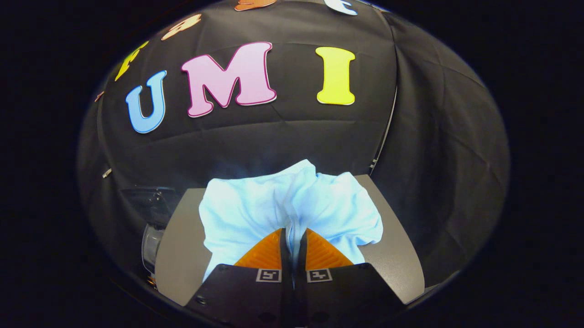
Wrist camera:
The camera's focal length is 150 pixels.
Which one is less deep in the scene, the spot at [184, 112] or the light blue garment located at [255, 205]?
light blue garment located at [255, 205]
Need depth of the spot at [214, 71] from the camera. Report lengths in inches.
13.9
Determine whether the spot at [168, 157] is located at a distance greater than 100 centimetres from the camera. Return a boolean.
False
